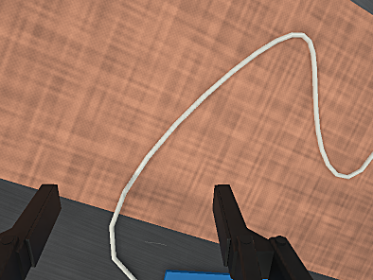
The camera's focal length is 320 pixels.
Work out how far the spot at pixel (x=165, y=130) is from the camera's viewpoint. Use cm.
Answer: about 22 centimetres
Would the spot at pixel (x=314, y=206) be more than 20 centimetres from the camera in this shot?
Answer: yes
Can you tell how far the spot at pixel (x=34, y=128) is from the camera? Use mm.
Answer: about 201 millimetres
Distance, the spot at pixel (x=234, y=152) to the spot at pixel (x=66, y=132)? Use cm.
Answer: about 12 centimetres
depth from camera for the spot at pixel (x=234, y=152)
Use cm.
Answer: about 24 centimetres
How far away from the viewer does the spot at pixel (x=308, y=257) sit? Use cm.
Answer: about 29 centimetres
